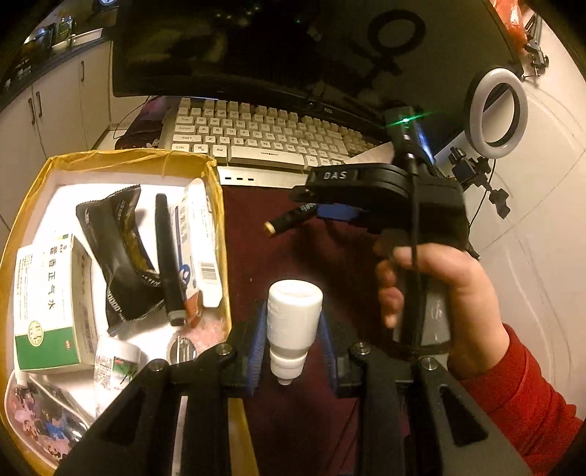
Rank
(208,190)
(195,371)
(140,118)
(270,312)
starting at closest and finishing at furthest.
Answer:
(195,371) → (270,312) → (208,190) → (140,118)

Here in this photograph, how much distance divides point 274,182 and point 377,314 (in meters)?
0.211

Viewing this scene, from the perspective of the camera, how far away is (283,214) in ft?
0.862

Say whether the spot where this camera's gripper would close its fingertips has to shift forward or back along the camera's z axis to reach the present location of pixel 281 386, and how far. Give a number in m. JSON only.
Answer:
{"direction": "forward", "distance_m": 0.035}

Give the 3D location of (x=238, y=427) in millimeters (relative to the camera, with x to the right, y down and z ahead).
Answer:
(-34, 115, 107)

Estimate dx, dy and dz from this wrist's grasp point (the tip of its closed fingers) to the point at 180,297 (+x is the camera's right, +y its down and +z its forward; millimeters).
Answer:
(-74, -2, 3)

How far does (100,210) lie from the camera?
136 mm

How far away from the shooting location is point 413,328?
0.131 m

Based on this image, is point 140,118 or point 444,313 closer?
point 444,313

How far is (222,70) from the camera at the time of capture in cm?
23.5

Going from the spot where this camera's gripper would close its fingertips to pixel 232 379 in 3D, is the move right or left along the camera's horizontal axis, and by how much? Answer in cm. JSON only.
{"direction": "left", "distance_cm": 2.0}

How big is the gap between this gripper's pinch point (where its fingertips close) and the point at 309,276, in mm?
110

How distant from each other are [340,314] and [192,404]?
0.198 metres

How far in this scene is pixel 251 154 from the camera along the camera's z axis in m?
0.269

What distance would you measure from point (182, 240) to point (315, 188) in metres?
0.117

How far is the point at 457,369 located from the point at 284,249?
0.206m

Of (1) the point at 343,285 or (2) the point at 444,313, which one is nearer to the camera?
(2) the point at 444,313

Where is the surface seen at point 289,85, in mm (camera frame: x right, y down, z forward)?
(-5, -253, 287)

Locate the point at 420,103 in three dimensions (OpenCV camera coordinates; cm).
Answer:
(26.4, -29.7, 33.8)

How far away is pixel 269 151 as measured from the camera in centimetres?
28.3

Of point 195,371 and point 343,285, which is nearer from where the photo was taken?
point 195,371

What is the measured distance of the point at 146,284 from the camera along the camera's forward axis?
13.4 cm

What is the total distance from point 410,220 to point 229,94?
312 mm

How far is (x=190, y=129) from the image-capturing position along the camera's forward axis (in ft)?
0.798

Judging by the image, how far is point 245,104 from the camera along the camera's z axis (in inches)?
11.72

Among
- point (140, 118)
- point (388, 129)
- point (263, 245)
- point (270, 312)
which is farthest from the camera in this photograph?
point (140, 118)

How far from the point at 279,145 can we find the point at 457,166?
0.242 m
